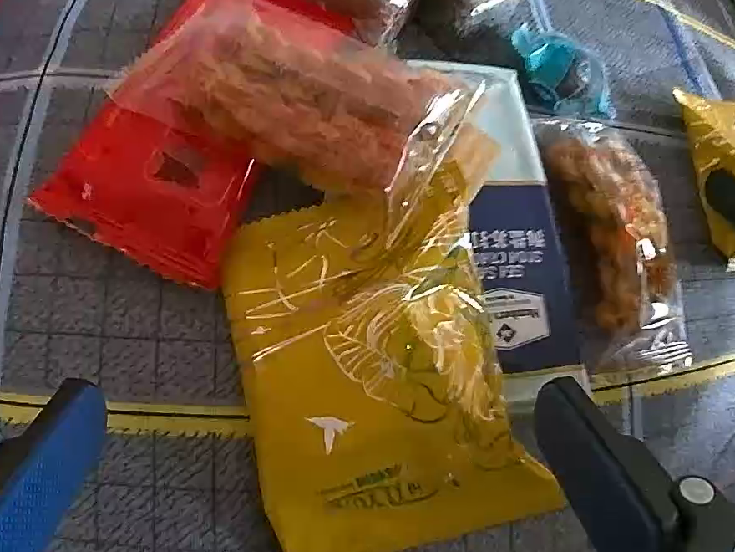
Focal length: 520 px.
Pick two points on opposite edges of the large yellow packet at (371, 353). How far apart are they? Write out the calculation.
Physical size: about 6.5 cm
Endpoints: (241, 378), (494, 330)
Size in the image = sqrt((494 - 241)^2 + (378 - 330)^2) = 258 px
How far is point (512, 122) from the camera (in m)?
0.165
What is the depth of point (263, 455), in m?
0.118
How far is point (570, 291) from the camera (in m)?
0.144
